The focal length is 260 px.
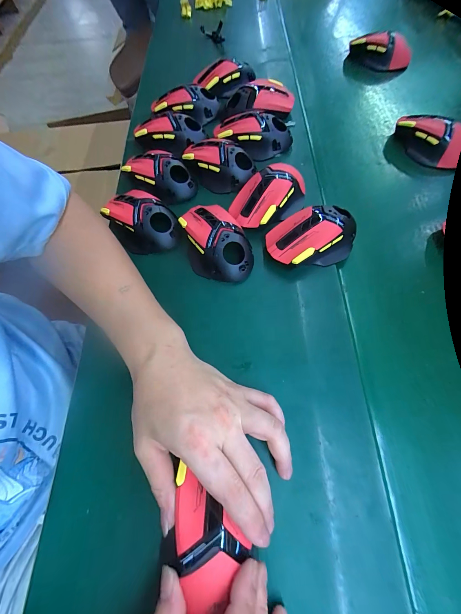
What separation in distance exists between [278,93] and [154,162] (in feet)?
0.783

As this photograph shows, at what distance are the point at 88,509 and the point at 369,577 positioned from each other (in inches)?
9.33

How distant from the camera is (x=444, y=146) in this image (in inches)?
14.88

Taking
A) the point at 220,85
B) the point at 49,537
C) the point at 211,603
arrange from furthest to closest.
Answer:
the point at 220,85 > the point at 49,537 > the point at 211,603

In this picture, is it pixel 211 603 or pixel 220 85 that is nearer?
pixel 211 603

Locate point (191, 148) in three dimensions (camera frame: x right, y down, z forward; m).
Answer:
(-0.058, -0.235, 0.381)

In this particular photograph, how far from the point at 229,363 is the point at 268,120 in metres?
0.355

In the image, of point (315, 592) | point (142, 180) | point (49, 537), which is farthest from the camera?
point (142, 180)

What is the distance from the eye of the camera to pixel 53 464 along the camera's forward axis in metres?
0.276

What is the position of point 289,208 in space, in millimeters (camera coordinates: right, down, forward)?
(78, -130, 341)

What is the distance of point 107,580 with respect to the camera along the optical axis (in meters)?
0.205

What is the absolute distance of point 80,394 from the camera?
0.245m

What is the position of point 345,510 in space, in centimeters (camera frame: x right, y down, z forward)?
(9.6, 17.1, 21.6)

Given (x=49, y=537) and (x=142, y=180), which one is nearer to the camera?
(x=49, y=537)

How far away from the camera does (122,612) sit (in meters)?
0.191

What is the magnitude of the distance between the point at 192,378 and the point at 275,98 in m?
0.443

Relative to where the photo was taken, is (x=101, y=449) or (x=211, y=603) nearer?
(x=211, y=603)

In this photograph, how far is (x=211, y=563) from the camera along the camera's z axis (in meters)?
0.178

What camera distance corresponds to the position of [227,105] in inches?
16.62

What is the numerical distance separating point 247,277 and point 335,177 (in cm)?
22.7

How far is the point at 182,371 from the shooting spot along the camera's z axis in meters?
0.226

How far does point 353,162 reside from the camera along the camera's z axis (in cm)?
40.0

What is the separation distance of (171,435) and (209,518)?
0.215 ft
